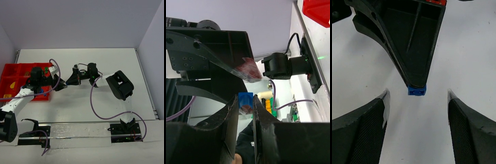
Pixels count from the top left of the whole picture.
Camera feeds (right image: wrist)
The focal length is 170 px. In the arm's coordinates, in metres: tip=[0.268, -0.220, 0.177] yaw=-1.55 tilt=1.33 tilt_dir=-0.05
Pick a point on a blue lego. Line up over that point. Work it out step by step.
Blue lego: at (417, 90)
Spot straight below the gripper: (418, 95)
Error right in the image ≈ -0.002 m
Error up in the image ≈ 0.003 m
Image right, in the arm's axes = (cos(yaw), sin(yaw)) = (cos(-1.55), sin(-1.55)) = (0.021, -1.000)
Image up, in the arm's axes = (-sin(yaw), cos(yaw)) = (1.000, 0.021)
Move = error right · image right + error up · image up = -0.002 · (0.021, -1.000) + 0.003 · (1.000, 0.021) = (0.003, 0.002) m
New position = tip + move = (0.268, -0.220) + (0.003, 0.002) = (0.271, -0.218) m
Distance to move = √(0.003² + 0.002²) = 0.004 m
Lined up already (within 0.02 m)? 0.004 < 0.02, so yes
